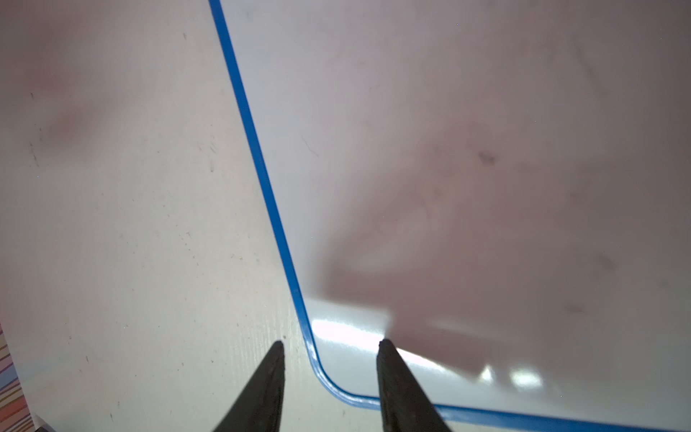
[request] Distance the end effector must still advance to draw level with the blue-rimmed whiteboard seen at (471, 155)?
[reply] approx. 2.3 centimetres
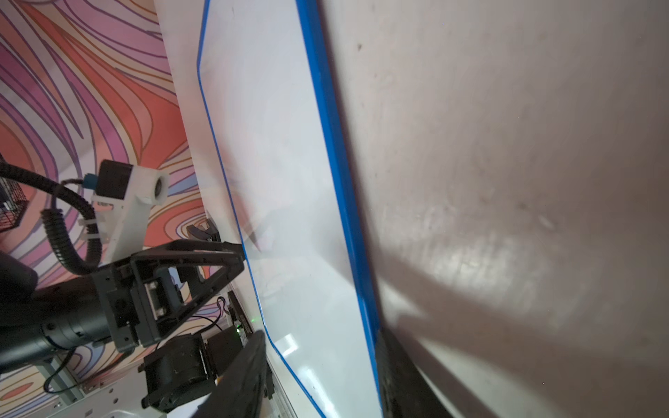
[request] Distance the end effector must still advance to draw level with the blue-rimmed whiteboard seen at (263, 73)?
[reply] approx. 7.3 centimetres
